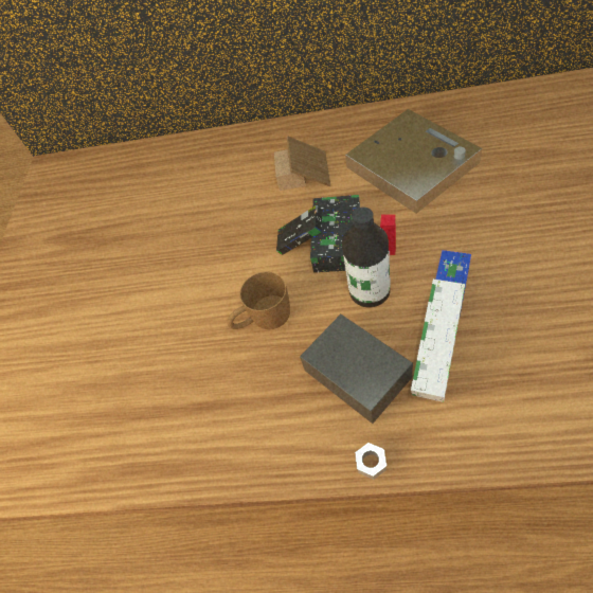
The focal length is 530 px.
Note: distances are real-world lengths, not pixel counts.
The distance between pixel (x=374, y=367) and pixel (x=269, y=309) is 18.7 centimeters.
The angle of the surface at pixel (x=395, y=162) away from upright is 90 degrees.
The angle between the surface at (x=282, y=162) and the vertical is 90 degrees.
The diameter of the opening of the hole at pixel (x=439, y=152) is 2.9 centimeters.
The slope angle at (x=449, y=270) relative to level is 0 degrees.
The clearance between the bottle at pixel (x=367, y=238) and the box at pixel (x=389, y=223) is 4.3 centimeters.
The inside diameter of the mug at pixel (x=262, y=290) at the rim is 7.3 centimeters.
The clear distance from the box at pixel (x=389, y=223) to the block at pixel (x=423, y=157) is 8.1 centimeters.
